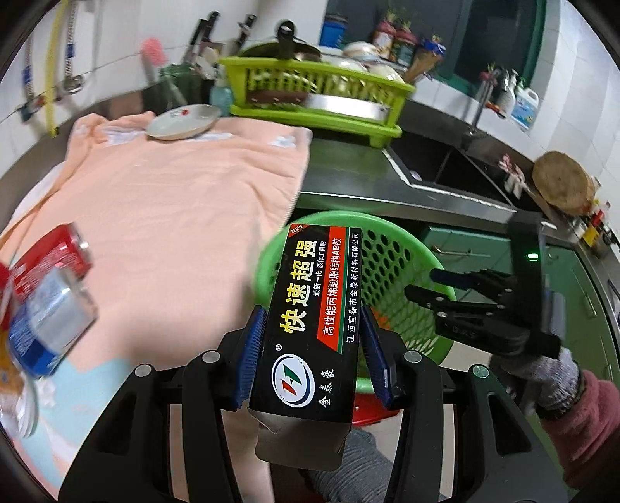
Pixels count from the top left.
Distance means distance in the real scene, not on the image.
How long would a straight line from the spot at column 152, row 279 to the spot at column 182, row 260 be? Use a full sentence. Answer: As the crow flies, the spot at column 152, row 279 to the spot at column 182, row 260 is 0.038 meters.
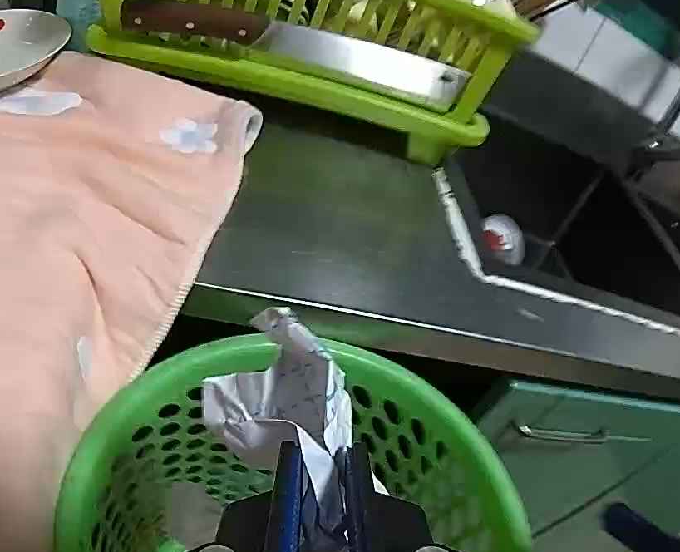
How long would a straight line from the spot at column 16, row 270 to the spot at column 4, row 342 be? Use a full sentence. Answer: As the crow flies, the spot at column 16, row 270 to the spot at column 4, row 342 is 0.049 meters.
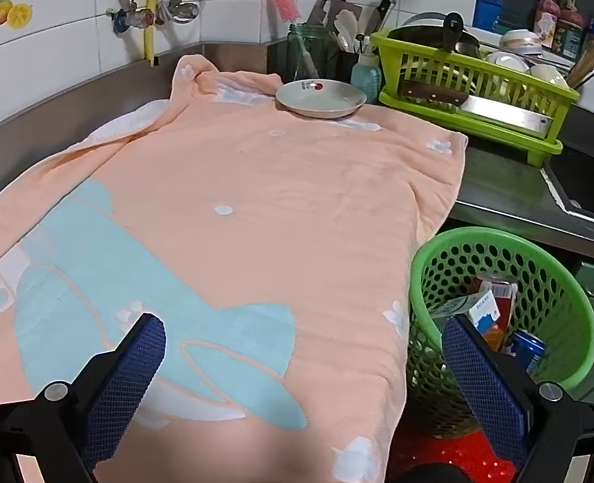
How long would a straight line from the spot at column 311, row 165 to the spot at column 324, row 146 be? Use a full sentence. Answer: As the crow flies, the spot at column 311, row 165 to the spot at column 324, row 146 is 0.065 meters.
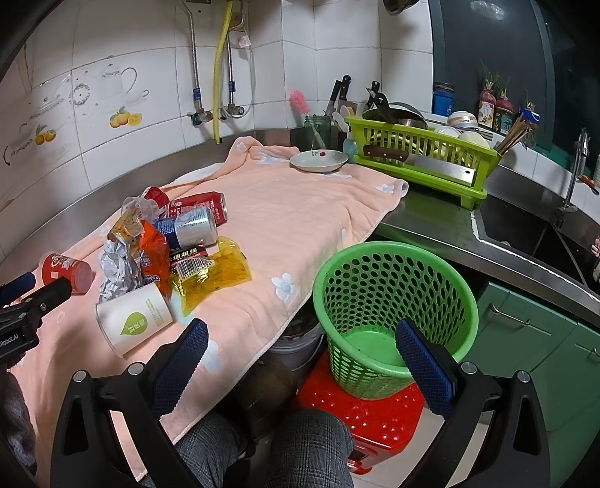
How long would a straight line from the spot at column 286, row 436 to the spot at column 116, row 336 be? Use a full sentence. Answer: As the crow flies, the spot at column 286, row 436 to the spot at column 116, row 336 is 0.252 meters.
